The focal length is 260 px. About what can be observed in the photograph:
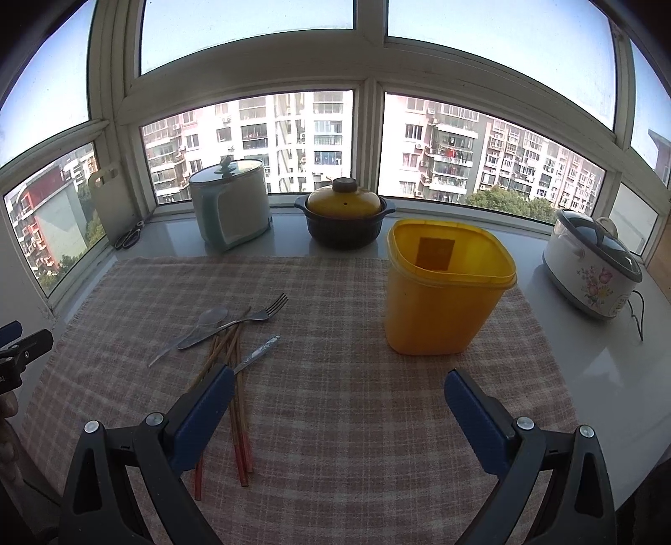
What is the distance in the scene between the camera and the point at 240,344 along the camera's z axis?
32.8cm

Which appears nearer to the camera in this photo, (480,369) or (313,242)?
(480,369)

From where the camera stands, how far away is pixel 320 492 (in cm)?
19.5

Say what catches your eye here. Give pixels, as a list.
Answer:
- red-tipped chopsticks (235, 377)

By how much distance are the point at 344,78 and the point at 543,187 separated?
0.655 metres

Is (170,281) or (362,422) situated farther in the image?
(170,281)

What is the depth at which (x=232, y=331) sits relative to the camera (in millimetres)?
342

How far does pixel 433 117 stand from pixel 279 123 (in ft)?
1.239

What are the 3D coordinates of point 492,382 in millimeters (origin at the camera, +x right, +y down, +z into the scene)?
(202, 119, 280)

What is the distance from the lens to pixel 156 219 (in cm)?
64.3

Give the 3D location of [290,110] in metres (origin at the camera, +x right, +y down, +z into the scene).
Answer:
(-0.115, -0.437, 0.504)

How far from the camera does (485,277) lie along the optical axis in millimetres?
213

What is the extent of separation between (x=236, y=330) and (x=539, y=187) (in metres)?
0.881

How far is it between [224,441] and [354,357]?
18.9cm

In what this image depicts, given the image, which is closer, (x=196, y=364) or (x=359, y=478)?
(x=359, y=478)

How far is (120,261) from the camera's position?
47.9 centimetres

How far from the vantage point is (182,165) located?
0.591 m

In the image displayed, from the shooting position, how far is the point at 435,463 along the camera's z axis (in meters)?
0.213
